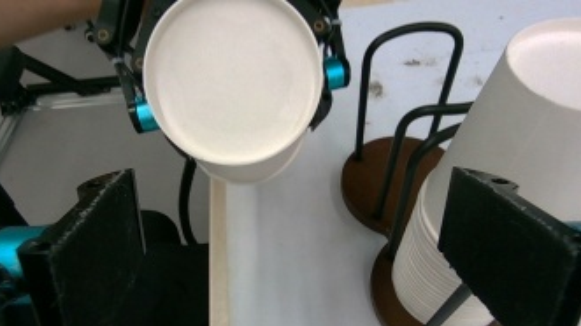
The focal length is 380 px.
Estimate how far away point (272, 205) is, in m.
0.346
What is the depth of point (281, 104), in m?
0.116
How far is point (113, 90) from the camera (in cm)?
153.7
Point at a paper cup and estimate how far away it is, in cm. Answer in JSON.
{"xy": [234, 72], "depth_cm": 11.5}
